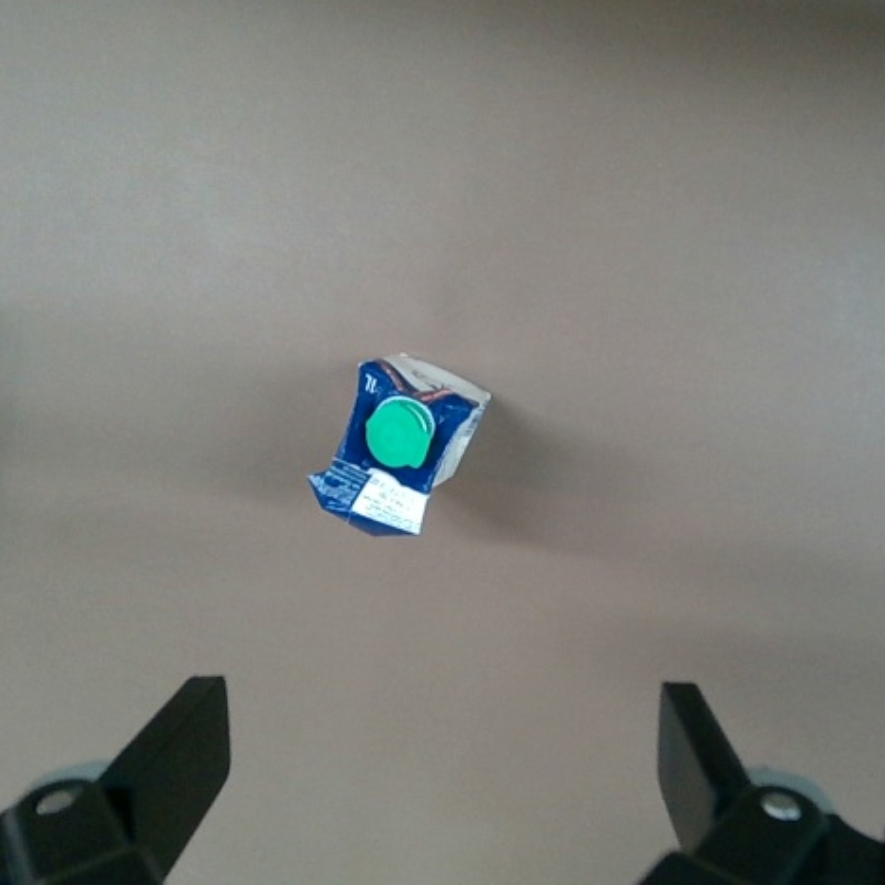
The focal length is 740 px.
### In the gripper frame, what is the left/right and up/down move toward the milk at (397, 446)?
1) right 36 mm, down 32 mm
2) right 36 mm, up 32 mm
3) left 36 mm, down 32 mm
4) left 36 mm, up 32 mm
4

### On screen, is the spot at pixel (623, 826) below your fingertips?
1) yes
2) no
1

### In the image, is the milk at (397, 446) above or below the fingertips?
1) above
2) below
1

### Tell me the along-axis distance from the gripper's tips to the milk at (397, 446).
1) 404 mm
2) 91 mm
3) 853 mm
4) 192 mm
4

